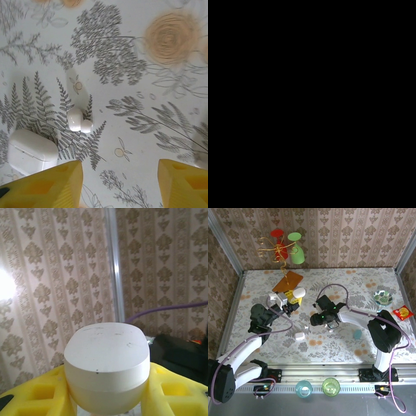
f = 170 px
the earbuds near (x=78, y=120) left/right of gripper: left
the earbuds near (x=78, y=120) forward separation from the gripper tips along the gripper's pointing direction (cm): 6.4
